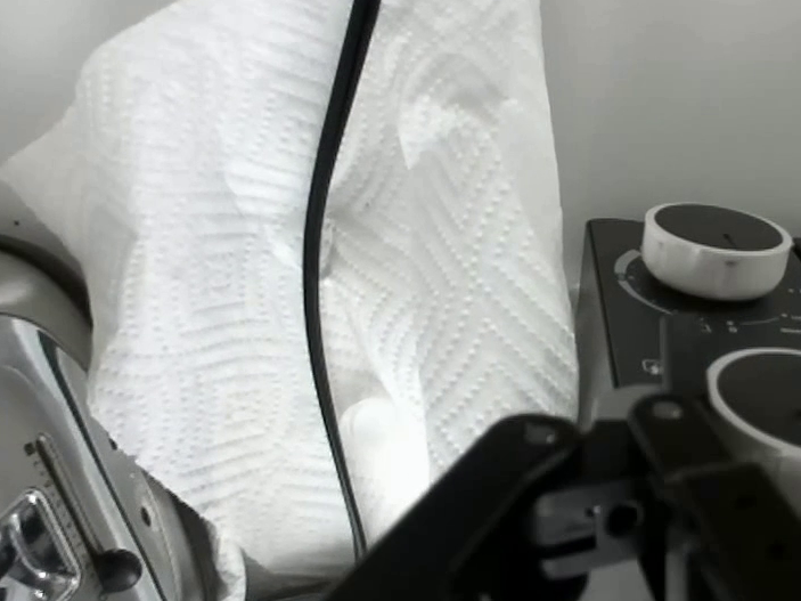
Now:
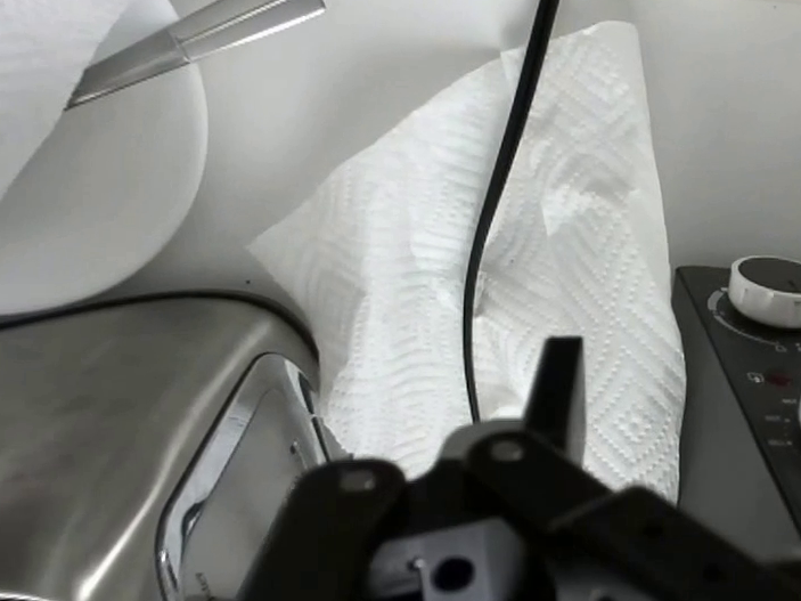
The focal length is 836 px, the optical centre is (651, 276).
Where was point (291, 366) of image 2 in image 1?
[30, 334]
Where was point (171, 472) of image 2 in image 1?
out of view
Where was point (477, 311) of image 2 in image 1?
[325, 272]
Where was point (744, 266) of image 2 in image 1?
[663, 214]
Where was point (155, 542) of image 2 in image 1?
out of view
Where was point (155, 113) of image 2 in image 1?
out of view
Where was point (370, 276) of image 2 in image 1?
[146, 213]
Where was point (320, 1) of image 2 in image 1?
out of view
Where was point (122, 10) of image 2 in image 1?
out of view
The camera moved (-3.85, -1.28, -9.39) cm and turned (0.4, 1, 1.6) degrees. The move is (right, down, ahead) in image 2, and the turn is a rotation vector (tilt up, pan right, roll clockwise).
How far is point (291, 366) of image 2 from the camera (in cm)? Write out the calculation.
In image 1: (30, 334)
Lens distortion: small
With the camera's turn undone = (30, 334) rotated by (-0.4, -1, -1.6) degrees = (9, 358)
Disparity in x = 9 - 291 = -282 px
Pixels from centre = 9 - 651 = -642 px
Depth = (focal length × move right - pixels from centre × move ahead) / disparity = (836 × (-3.85) - (-642) × (-9.39)) / (-282) = (-3218.6 - 6028.38) / (-282) = -9246.98 / (-282) = 32.8 cm
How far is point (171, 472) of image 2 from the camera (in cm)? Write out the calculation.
In image 1: out of view, so can't triangulate
Depth ≈ 25.1 cm
